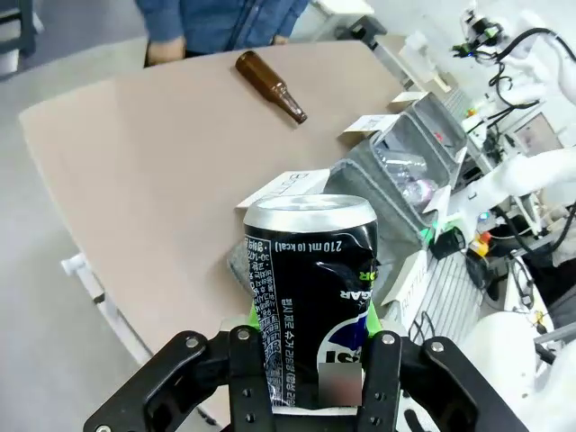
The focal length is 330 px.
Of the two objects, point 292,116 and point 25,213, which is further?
point 25,213

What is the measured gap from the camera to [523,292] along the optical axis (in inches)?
42.78

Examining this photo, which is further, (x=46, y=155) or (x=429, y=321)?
(x=429, y=321)

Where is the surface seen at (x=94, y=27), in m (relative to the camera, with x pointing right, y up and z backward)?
(-1.235, 1.232, -1.555)

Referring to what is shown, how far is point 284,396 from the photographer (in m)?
0.112

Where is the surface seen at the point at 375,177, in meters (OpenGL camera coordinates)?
(0.174, 0.085, -0.627)

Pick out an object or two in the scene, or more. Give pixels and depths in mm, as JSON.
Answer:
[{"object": "table", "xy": [134, 180], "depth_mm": 437}, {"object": "dark can", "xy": [310, 269], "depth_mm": 97}]

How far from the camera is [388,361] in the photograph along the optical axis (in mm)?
95

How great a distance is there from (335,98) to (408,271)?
51.5cm

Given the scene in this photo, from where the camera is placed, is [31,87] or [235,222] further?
[31,87]

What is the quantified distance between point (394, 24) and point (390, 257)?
412.1 centimetres

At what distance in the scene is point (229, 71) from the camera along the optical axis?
2.110ft

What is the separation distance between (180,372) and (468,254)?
128.5 cm

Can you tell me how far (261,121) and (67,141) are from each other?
368 mm

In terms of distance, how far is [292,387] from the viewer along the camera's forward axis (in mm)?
111

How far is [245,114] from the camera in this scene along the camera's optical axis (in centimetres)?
61.2

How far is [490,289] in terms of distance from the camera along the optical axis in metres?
1.118

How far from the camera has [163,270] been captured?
409mm
